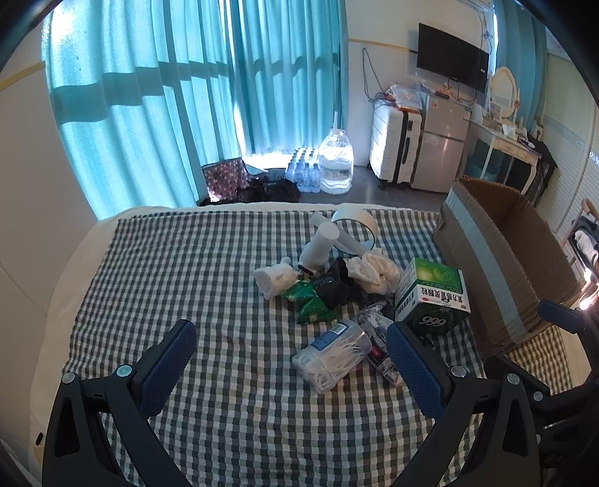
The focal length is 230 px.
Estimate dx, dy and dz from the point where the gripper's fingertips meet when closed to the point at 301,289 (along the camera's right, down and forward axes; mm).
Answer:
(16, 11, 197)

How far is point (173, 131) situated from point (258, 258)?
0.97m

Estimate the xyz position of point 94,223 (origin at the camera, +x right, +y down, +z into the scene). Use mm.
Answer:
(-582, -100, 498)

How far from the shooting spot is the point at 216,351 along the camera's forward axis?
29.6 centimetres

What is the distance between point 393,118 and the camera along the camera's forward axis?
1217 millimetres

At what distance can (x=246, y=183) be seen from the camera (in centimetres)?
155.1

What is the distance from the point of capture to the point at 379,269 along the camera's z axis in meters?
0.30

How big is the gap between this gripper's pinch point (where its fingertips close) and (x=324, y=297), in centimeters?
18.7

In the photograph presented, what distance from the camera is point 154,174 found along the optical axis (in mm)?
867

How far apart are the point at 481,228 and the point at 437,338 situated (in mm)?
168

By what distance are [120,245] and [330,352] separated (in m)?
0.51

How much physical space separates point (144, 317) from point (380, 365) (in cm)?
37.6

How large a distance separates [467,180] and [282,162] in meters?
1.80

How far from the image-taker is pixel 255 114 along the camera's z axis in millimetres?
1726

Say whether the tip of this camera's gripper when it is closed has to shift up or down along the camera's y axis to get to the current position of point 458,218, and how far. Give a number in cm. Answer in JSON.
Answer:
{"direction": "up", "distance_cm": 9.0}

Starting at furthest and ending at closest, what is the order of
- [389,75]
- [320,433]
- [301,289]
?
[389,75], [301,289], [320,433]

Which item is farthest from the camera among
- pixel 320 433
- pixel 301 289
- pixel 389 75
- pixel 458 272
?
pixel 389 75

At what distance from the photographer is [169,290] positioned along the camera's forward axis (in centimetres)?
37.1

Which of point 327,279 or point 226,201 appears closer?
point 327,279

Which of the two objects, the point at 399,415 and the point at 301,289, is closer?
the point at 399,415

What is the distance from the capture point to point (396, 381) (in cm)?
23.6

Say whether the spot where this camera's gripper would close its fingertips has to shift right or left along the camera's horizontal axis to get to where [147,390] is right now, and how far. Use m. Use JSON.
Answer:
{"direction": "left", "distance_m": 0.048}

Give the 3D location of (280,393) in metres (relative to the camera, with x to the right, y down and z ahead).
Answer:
(-0.012, 0.171, 0.254)

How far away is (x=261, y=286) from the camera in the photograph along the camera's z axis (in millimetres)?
341

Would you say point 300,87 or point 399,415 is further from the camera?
point 300,87

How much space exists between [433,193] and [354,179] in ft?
2.28

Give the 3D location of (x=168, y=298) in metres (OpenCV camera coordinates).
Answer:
(-0.213, 0.073, 0.359)
